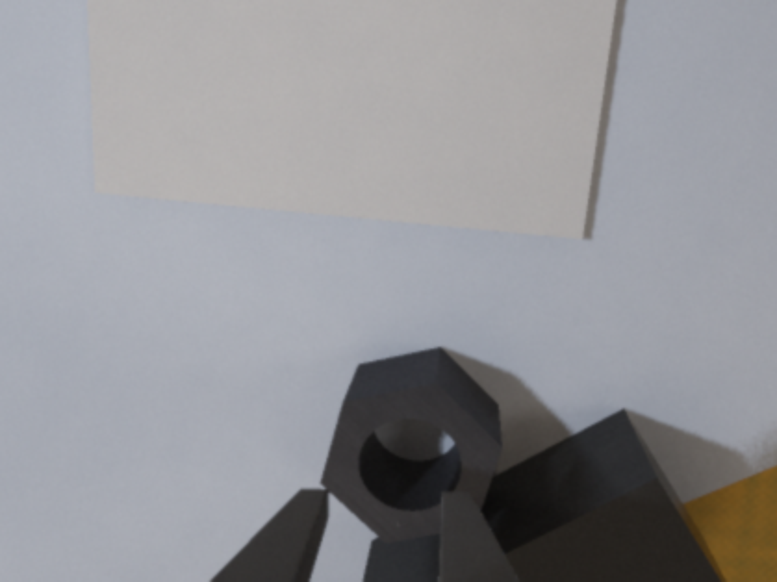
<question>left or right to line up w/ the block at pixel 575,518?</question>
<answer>Right.</answer>
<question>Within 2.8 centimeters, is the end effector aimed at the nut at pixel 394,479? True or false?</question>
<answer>True</answer>
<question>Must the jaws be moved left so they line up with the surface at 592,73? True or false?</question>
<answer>False</answer>
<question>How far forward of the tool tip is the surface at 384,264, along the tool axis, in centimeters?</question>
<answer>About 3.5 centimeters, forward only.</answer>
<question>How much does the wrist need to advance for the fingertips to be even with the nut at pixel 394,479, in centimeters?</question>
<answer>2.9 centimeters forward.</answer>
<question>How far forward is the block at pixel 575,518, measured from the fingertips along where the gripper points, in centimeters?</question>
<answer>1.1 centimeters or so.</answer>
